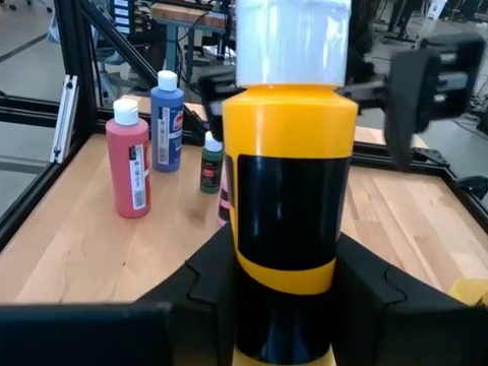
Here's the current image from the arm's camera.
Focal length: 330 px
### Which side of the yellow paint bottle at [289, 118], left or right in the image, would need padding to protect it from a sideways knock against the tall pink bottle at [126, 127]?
left

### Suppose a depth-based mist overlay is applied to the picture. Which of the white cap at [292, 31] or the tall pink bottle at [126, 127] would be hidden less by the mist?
the white cap

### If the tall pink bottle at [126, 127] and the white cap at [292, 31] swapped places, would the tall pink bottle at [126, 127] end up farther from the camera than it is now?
no

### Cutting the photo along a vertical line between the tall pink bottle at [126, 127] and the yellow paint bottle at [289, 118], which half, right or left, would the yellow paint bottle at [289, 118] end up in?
right

